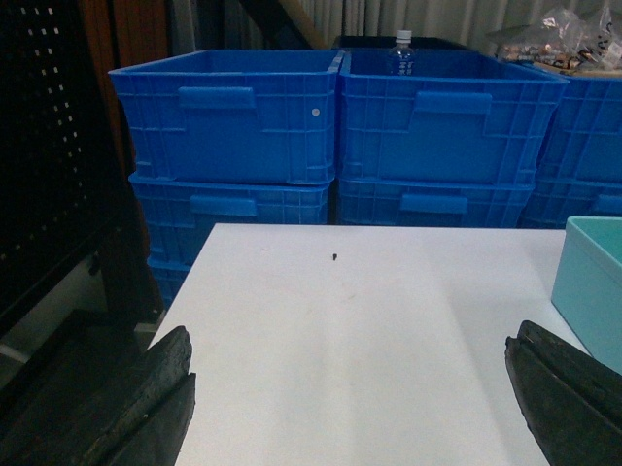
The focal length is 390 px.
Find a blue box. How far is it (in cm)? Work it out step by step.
Pixel: (215, 116)
Edge pixels: (126, 117), (333, 117)
Size in pixels = 333 - 126 = 207 px
Actual size: about 29.9 cm
Depth = focal length * actual size / size in pixels = 390 * 29.9 / 207 = 56.3 cm
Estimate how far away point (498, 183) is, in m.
0.607
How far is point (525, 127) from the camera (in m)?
0.560
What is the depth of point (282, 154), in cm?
56.5
